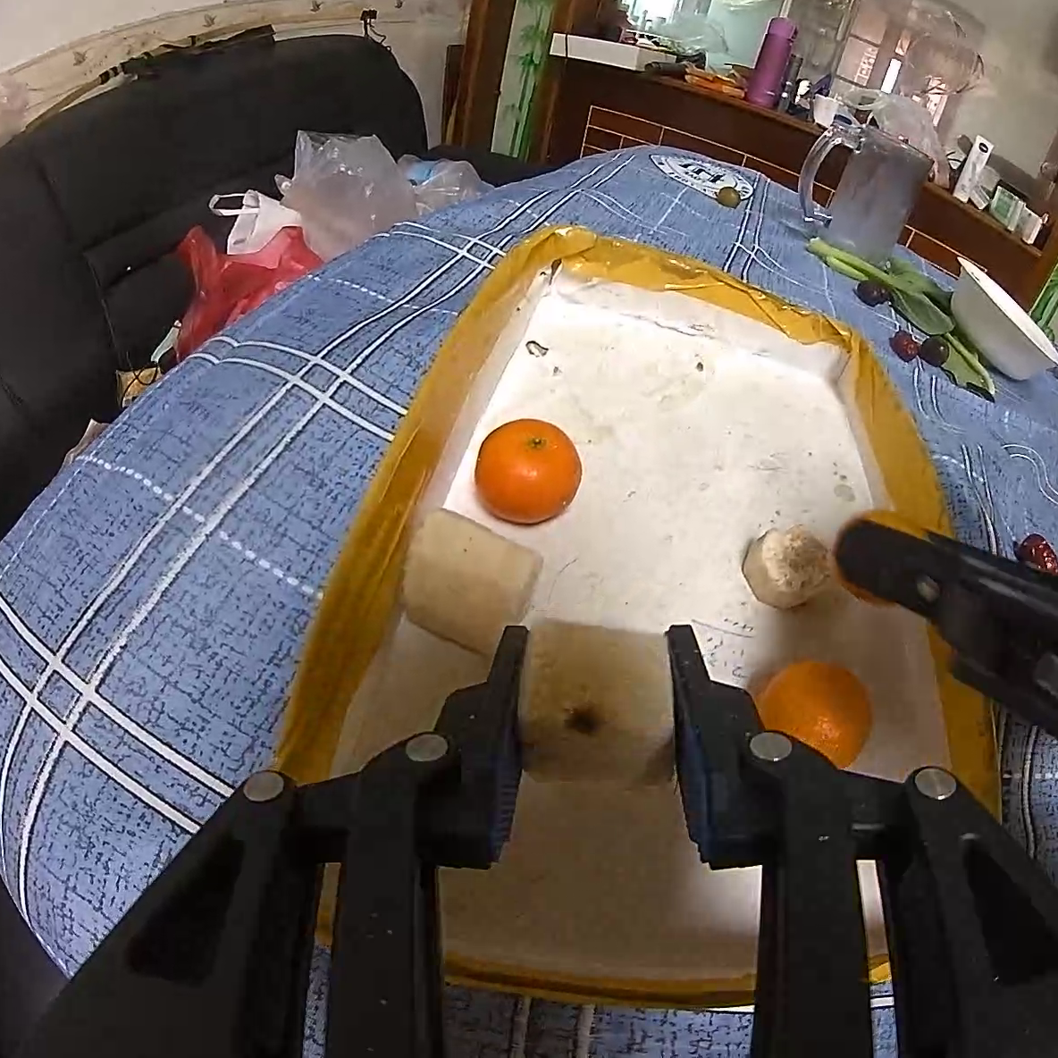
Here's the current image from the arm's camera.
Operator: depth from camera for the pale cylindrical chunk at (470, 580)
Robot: roughly 14 centimetres
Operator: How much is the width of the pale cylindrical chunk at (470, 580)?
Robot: roughly 3 centimetres
